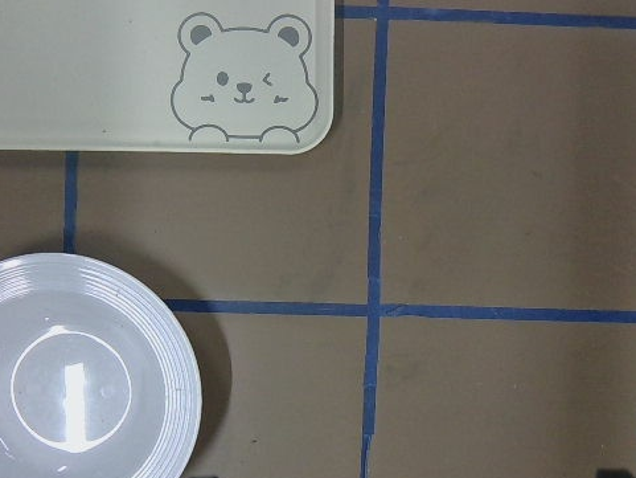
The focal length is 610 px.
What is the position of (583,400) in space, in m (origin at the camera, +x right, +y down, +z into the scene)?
(0.220, 0.134, 0.487)

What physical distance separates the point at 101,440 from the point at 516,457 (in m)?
0.338

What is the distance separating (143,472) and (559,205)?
15.53 inches

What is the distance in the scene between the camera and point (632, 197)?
486 mm

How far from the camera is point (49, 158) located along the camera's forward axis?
50.6cm

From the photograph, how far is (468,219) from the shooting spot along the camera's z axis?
492 millimetres

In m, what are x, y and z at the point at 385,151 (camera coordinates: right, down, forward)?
(0.055, -0.071, 0.495)

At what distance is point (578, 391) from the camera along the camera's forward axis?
488 mm

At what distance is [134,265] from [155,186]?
0.066 m

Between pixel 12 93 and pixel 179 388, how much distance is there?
10.56 inches

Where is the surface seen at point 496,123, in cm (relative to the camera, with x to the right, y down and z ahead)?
(14.5, -9.4, 49.1)

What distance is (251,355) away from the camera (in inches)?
19.67

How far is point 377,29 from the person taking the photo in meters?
0.495

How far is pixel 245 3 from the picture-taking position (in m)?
0.498

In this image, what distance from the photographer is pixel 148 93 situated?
501mm

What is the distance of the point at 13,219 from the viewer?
0.508 meters

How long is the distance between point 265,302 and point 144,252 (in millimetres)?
104

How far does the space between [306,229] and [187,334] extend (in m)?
0.128
